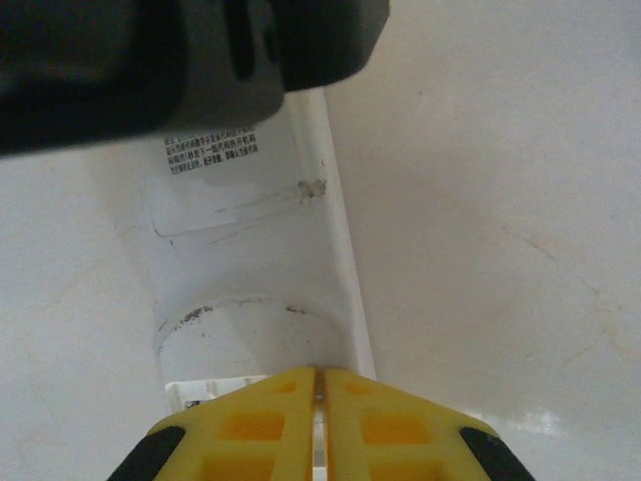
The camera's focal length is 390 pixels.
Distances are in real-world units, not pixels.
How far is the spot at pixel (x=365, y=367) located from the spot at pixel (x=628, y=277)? Approximately 6.4 cm
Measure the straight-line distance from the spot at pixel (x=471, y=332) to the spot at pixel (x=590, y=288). Approximately 2.9 cm
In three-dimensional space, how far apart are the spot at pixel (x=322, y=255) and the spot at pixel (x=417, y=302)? Approximately 3.0 cm
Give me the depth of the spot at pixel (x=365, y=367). Approximately 9.8 cm
